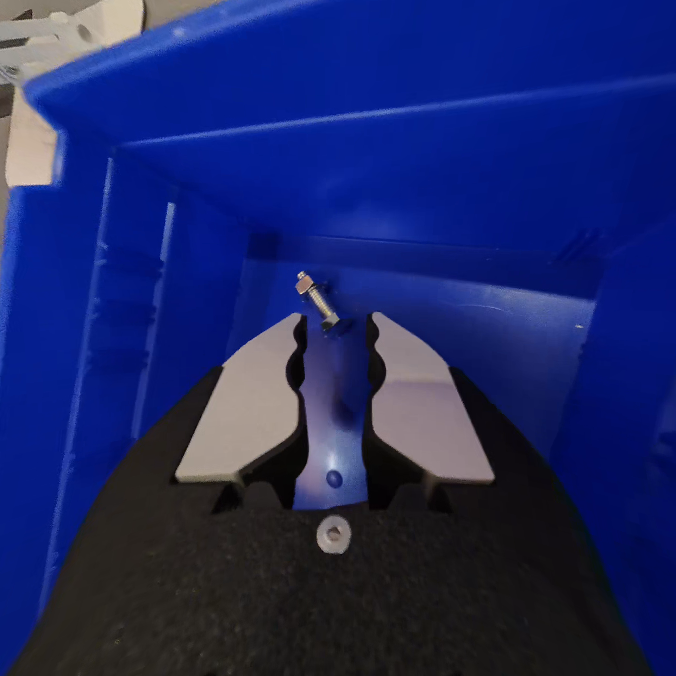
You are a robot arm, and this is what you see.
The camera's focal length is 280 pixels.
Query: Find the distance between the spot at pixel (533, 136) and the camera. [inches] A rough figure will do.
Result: 3 inches.
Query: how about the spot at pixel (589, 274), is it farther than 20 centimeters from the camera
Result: No.
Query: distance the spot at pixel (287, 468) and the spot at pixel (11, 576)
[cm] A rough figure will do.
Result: 14 centimeters.
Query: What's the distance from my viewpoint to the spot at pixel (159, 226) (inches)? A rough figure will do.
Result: 5 inches.
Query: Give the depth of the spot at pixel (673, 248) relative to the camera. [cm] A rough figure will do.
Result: 8 centimeters.
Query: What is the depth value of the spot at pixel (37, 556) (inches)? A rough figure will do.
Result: 5 inches.
